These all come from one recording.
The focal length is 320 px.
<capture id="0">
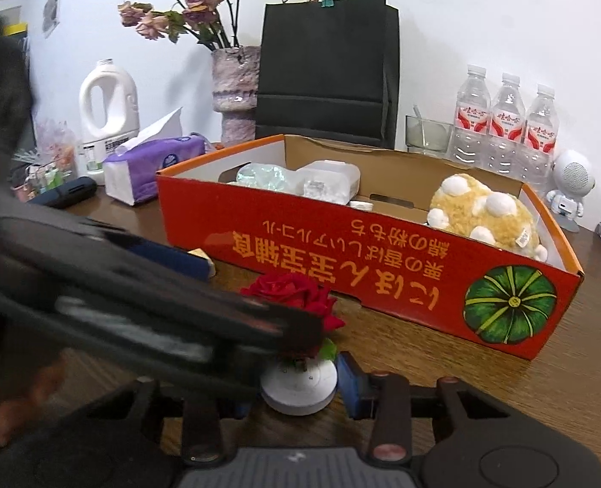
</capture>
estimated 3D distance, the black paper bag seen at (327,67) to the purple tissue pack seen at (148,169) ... 33.4 cm
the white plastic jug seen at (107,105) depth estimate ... 47.2 cm
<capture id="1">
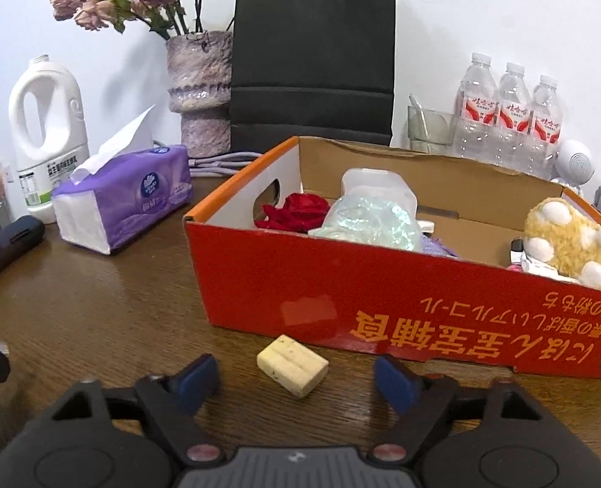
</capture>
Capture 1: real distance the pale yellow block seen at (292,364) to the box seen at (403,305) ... 5.9 cm
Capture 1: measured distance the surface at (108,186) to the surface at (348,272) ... 22.0 cm
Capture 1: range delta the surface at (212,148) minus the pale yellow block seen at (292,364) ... 39.3 cm
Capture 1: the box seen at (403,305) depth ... 13.7 cm
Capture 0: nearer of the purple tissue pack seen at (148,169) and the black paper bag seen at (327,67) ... the purple tissue pack
